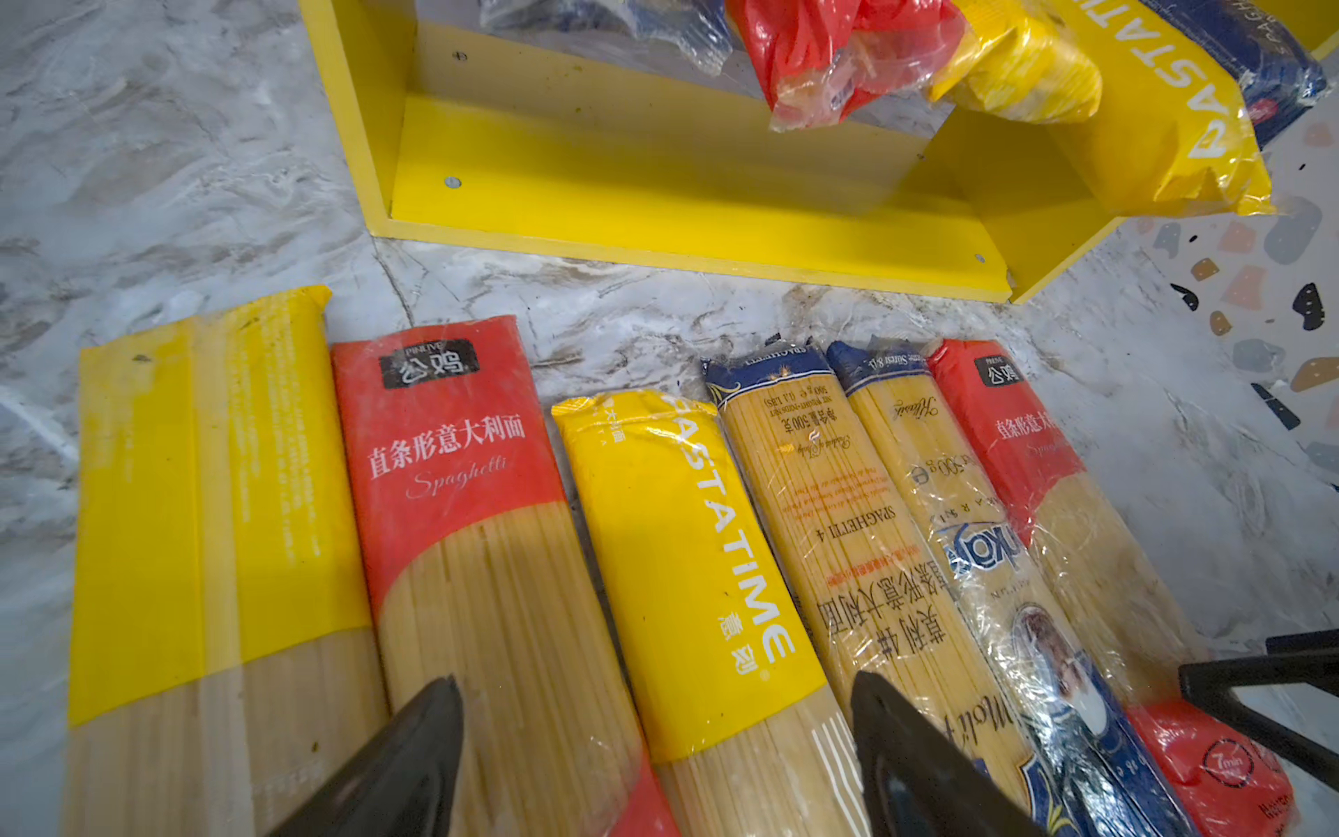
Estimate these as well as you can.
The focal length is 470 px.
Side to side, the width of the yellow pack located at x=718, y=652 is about 7.7 cm.
